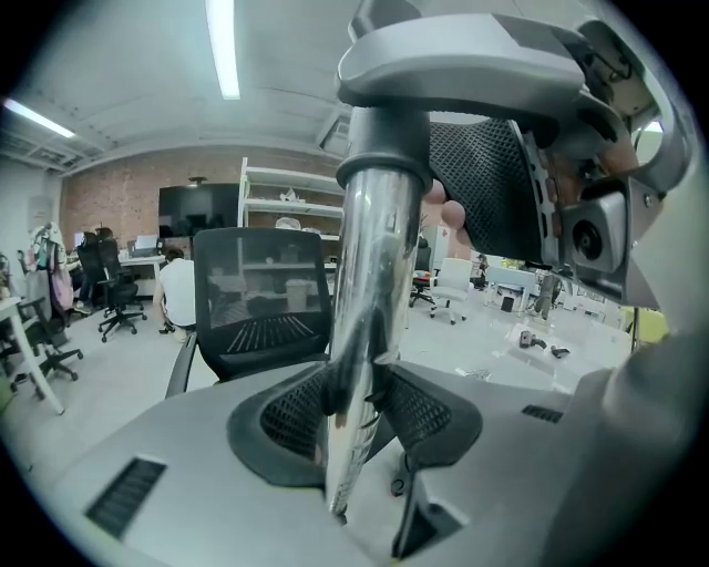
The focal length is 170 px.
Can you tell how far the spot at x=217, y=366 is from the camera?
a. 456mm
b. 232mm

a

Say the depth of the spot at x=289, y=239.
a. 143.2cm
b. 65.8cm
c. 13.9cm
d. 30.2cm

b

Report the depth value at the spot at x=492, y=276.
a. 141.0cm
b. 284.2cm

b

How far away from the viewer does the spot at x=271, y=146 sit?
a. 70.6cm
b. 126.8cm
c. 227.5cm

c

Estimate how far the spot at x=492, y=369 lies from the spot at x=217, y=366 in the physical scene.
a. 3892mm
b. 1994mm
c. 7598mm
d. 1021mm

b

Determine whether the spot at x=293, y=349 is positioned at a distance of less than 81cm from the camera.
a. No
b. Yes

b

